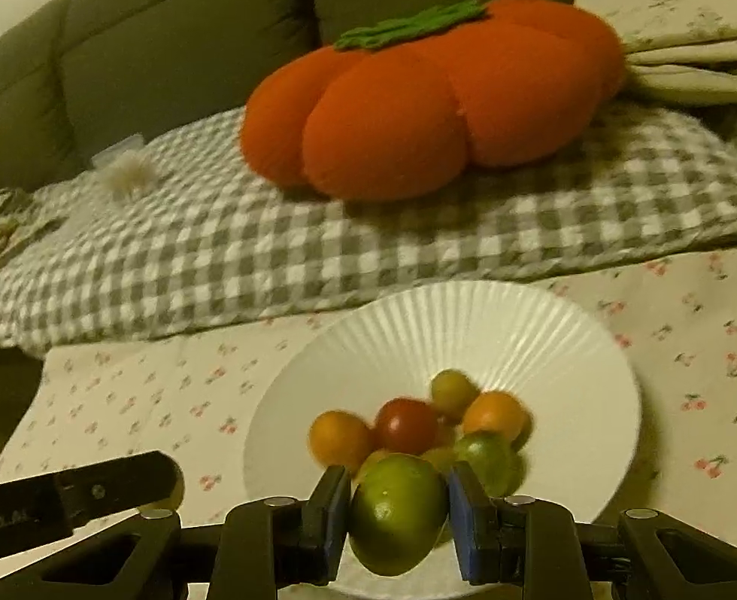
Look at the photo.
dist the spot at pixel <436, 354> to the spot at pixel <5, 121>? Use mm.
About 1189 mm apart.
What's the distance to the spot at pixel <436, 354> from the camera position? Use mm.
It's 345 mm away.
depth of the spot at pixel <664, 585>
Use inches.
Somewhere near 2.4 in.
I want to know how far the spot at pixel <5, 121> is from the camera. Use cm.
I'd estimate 102.9 cm.
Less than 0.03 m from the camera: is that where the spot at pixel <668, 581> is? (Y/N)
N
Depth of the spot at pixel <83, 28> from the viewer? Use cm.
Around 97.5 cm.
